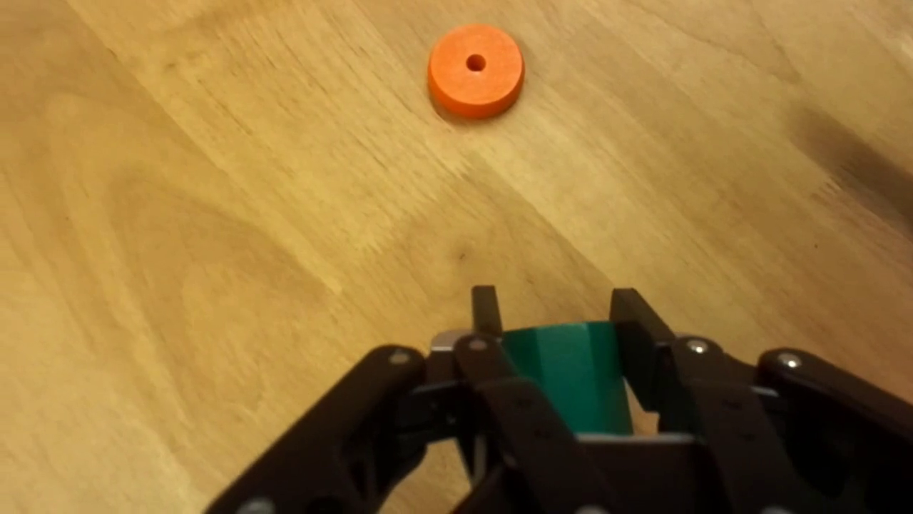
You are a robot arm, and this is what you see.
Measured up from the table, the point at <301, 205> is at 0.0 centimeters.
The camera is 18.8 centimeters above the table.
